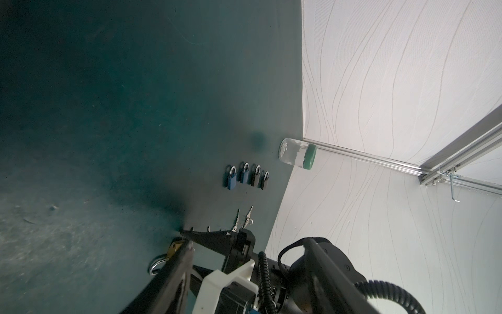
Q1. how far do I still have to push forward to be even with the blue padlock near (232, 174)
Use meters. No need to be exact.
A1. 0.23 meters.

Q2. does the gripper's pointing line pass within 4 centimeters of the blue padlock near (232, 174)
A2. No.

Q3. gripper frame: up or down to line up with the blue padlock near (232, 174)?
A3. Down.

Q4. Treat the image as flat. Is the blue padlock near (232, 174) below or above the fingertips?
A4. Above.

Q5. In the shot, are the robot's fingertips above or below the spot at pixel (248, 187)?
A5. Below.

